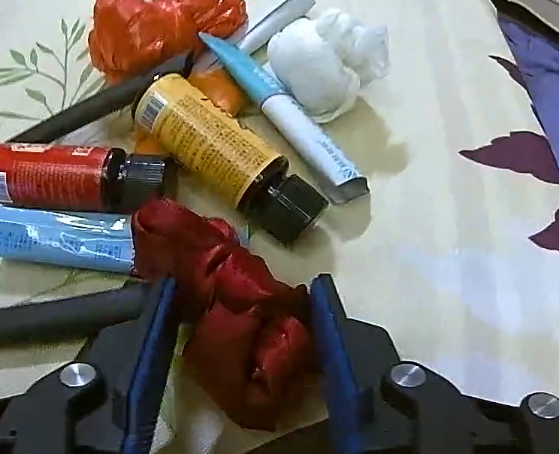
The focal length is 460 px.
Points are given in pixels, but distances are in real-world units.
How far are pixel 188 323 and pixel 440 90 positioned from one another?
15.0cm

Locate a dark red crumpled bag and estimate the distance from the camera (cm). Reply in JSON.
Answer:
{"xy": [245, 313], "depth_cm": 10.4}

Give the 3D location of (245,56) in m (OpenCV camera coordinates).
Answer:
(-0.014, -0.069, 0.181)

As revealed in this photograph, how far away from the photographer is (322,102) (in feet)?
0.550

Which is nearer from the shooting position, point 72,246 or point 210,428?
point 210,428

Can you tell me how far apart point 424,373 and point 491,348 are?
0.058m

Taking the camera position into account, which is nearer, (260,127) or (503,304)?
(503,304)

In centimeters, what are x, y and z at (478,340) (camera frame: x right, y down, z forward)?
(6.0, 3.5, 12.8)

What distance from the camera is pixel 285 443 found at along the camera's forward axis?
11.4cm

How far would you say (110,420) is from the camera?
72 millimetres

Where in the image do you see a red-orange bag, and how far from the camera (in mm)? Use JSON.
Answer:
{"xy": [162, 28], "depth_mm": 165}

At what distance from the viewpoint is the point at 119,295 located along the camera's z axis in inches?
5.17

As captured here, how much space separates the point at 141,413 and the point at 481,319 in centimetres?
10.3

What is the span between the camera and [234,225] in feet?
0.502

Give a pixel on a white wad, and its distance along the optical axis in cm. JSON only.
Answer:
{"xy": [327, 58], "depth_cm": 15.7}

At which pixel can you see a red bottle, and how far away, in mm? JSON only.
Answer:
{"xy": [72, 176], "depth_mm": 139}

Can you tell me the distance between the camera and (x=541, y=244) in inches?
5.75

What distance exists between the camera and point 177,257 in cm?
11.8

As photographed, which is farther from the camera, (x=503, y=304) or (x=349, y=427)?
(x=503, y=304)

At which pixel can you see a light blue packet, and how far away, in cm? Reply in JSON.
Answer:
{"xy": [57, 242], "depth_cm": 13.6}

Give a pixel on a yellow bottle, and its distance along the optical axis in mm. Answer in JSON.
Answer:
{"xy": [222, 148], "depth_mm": 139}

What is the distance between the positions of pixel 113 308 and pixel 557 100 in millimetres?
1369

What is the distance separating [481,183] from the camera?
6.41 inches
